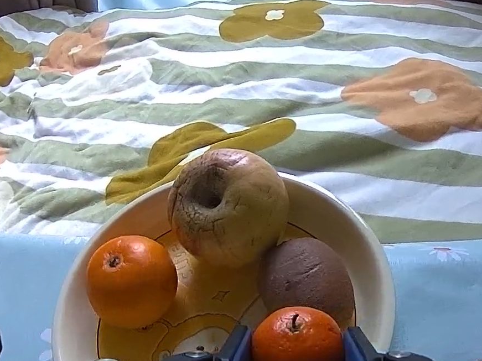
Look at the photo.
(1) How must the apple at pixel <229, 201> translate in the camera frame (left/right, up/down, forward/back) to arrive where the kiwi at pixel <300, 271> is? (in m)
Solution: Right by 0.038 m; down by 0.037 m; back by 0.005 m
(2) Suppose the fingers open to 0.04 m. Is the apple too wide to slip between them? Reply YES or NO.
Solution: YES
